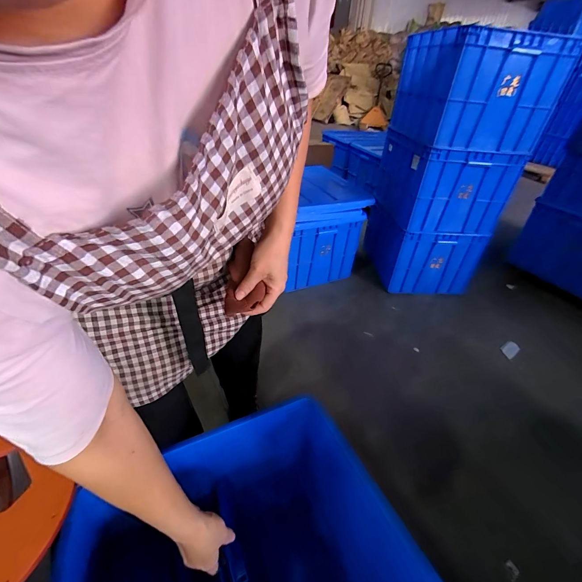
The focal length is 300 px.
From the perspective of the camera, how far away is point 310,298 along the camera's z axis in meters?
1.635

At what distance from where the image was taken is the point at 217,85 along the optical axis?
212 mm

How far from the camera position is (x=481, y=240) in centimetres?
154.7

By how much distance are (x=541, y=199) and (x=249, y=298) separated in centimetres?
194.6

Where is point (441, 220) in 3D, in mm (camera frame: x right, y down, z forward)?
(741, -346, 1450)

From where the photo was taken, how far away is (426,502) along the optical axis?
87.9 centimetres

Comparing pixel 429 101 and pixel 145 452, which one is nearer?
pixel 145 452

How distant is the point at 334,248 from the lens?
1.597 m

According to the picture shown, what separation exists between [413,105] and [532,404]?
4.359ft

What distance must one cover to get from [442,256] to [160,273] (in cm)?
160.6

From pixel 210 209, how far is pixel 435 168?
1348mm

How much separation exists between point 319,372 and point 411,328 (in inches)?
22.74

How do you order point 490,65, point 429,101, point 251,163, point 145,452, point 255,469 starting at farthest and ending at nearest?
1. point 429,101
2. point 490,65
3. point 255,469
4. point 145,452
5. point 251,163

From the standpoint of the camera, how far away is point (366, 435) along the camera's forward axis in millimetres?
1051

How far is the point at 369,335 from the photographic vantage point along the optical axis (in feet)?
4.531

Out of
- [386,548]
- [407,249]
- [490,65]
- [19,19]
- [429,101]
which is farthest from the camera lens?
[407,249]

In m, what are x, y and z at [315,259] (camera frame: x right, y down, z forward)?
(0.136, -0.166, 1.592)

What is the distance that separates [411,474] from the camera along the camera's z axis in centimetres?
93.7

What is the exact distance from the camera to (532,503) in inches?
32.88

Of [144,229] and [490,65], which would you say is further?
[490,65]

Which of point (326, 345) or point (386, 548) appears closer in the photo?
point (386, 548)

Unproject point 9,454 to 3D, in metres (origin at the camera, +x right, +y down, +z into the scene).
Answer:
(-0.400, 0.233, 0.433)

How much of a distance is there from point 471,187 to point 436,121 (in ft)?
1.160
